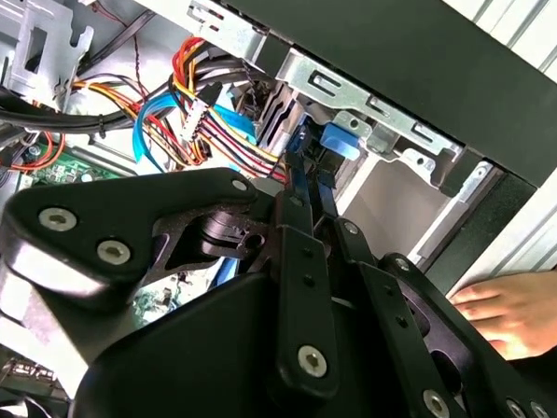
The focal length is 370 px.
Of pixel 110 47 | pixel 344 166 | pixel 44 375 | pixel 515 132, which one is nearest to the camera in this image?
pixel 515 132

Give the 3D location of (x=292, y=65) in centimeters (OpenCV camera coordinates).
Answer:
(0.5, -5.2, 13.3)

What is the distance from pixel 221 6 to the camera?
0.12m

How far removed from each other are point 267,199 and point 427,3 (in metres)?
0.09

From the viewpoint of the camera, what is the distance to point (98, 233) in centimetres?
7.0

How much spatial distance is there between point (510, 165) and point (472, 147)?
2.0 centimetres

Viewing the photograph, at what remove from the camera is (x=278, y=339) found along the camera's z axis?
66 millimetres

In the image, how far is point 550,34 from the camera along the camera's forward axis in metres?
0.30

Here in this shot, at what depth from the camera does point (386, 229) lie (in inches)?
8.96

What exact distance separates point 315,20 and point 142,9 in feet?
0.63

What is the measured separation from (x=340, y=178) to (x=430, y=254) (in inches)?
2.19

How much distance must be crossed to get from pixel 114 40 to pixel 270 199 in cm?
21.7

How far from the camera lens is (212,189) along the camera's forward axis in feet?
0.33

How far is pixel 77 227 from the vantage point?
0.07 meters

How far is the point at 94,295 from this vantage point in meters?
0.07

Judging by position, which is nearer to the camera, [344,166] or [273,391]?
[273,391]

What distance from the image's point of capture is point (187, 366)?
62 millimetres

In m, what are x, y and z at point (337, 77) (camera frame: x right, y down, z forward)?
(0.021, -0.048, 0.134)

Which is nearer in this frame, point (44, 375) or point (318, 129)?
point (318, 129)

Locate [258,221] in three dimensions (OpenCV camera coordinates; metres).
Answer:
(-0.006, 0.004, 0.110)

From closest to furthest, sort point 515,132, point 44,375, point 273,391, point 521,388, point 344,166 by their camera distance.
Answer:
point 273,391
point 521,388
point 515,132
point 344,166
point 44,375

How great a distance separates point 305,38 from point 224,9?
2.9cm

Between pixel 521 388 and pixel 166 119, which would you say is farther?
pixel 166 119
